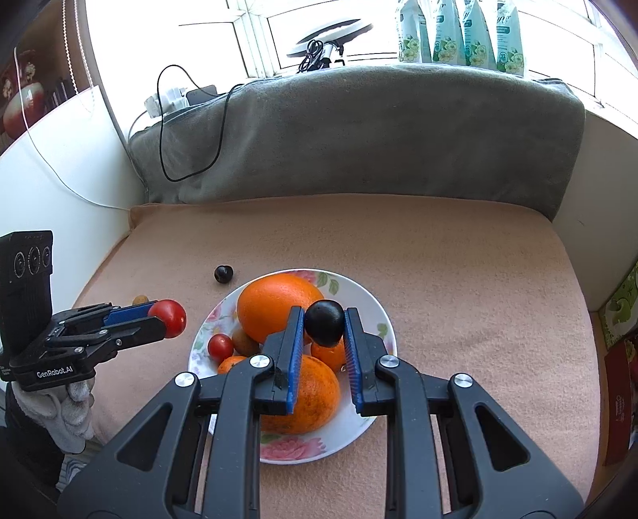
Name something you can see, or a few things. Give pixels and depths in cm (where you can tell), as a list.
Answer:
- small red tomato [220,346]: 18.9 cm
- dark round plum [324,322]: 11.4 cm
- grey padded backrest [359,135]: 27.5 cm
- black cable [162,121]
- white wall [60,187]
- plate [359,295]: 21.3 cm

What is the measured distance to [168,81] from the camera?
33.0 centimetres

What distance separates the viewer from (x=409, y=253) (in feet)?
0.87

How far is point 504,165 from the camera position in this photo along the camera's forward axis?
0.23 meters

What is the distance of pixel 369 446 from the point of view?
13.8cm

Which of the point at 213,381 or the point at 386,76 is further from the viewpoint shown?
the point at 386,76

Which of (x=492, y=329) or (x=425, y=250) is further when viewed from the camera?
(x=425, y=250)

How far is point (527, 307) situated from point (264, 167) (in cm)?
37.3

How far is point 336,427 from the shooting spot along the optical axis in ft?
0.45

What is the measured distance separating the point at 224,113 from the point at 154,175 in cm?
28.4

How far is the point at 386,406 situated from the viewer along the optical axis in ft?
0.21

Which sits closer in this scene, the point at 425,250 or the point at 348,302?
the point at 348,302

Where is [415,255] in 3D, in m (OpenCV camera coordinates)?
(0.106, 0.004, 0.261)

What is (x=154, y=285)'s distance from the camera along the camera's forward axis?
0.32 meters

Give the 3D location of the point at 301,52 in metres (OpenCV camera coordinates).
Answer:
(-0.043, -0.451, 0.422)

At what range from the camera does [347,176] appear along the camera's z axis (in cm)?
32.3

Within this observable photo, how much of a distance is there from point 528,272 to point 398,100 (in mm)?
245

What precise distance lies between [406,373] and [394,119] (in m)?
0.27
